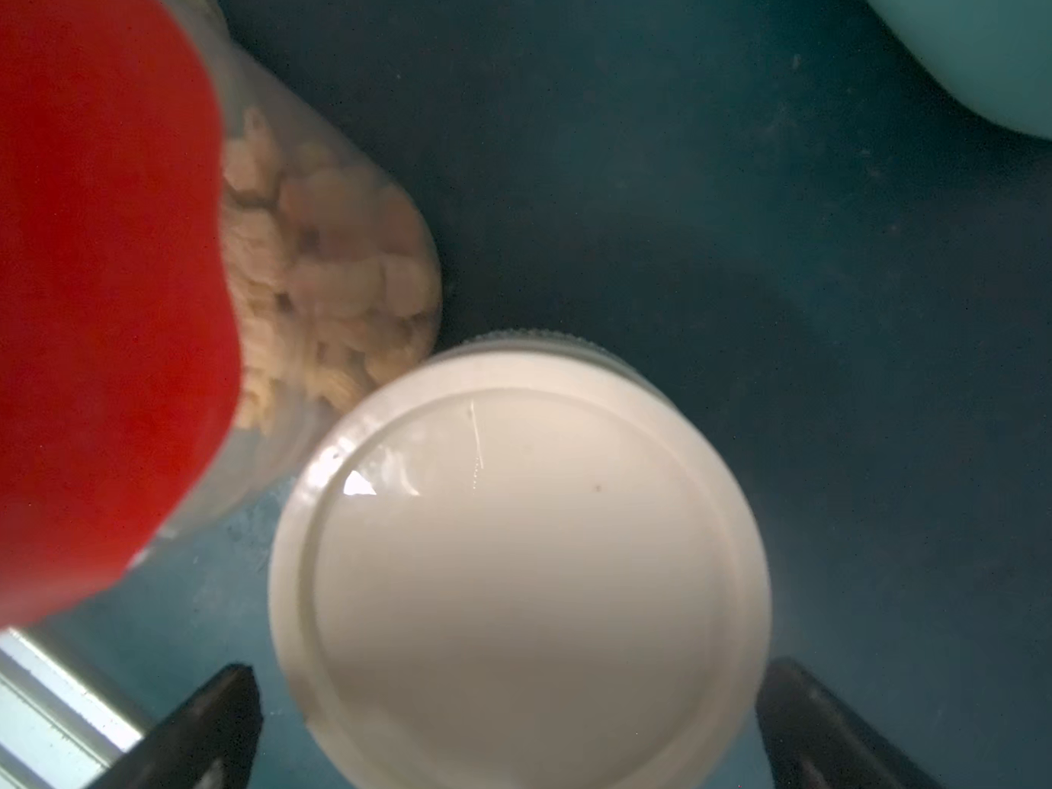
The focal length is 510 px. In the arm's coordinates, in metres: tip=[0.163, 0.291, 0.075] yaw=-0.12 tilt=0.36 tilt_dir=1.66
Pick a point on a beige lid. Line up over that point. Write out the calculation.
Beige lid: pixel (521, 591)
Where the gripper would land: (507, 694)
Error right in the picture ≈ 0.003 m
Error up in the picture ≈ 0.025 m
Picture right, in the arm's axes = (cos(yaw), sin(yaw)) = (cos(-0.12), sin(-0.12)) = (0.993, -0.120)
Picture up, in the arm's axes = (-sin(yaw), cos(yaw)) = (0.120, 0.993)
Move = error right × picture right + error up × picture up = 0.003 × (0.993, -0.120) + 0.025 × (0.120, 0.993) = (0.006, 0.024) m
Goal = tip + move = (0.163, 0.291) + (0.006, 0.024) = (0.169, 0.315) m
Length of the move = √(0.006² + 0.024²) = 0.025 m
Already lined up (within 0.02 m)? 0.025 ≥ 0.02, so no
